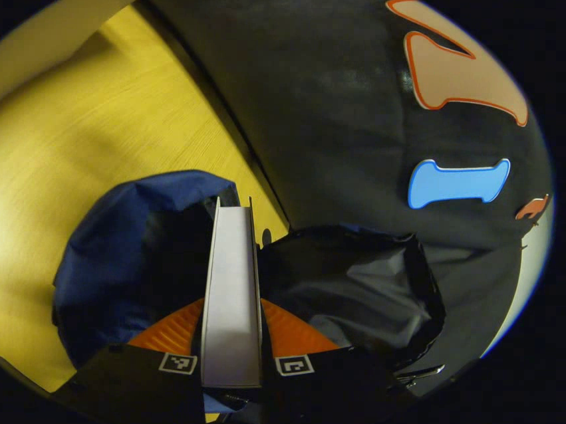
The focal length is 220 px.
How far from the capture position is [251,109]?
0.30 m

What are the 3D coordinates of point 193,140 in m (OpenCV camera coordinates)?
(-0.126, -0.119, 0.272)

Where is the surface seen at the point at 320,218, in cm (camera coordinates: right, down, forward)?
(10.3, 2.1, 57.7)

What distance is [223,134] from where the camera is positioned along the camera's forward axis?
34.2 cm

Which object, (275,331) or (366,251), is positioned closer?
(275,331)

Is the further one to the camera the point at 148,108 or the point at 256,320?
the point at 148,108

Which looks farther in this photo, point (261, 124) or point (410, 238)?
point (261, 124)

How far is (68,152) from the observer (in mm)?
105

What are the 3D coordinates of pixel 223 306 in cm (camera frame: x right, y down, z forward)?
(-2.9, 5.7, 9.9)

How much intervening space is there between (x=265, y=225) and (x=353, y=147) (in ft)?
0.98

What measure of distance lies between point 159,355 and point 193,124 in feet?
1.03

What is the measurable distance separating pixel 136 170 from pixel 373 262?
0.26 metres

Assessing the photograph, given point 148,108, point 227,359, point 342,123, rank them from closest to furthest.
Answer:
point 227,359 → point 148,108 → point 342,123

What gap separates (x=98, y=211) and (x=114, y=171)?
0.06 metres

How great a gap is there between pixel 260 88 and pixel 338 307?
1.051ft

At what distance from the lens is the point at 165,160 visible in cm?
22.3

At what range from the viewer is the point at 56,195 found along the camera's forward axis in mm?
98

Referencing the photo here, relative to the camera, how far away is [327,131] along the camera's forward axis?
0.31 meters

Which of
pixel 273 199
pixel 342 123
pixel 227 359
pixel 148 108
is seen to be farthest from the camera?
pixel 273 199

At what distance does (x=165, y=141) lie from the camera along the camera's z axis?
0.22m

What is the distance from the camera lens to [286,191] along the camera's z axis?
0.49m

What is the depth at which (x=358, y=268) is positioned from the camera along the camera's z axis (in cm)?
18.5

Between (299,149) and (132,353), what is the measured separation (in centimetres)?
37.7
